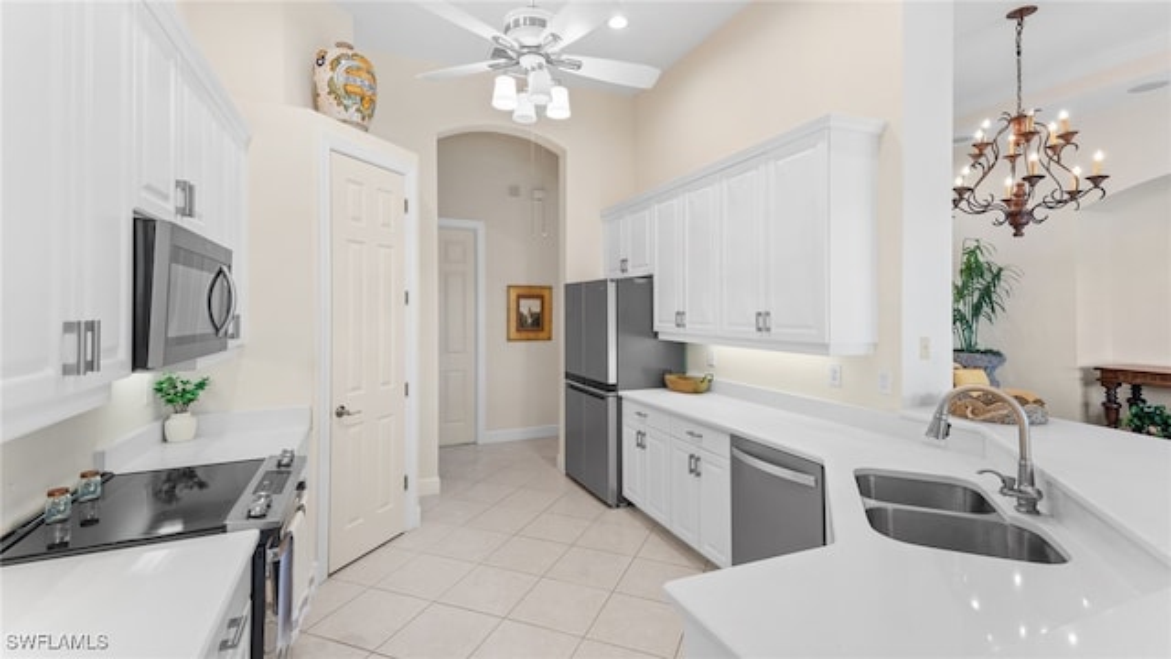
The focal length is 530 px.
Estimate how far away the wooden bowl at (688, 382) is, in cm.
382.6
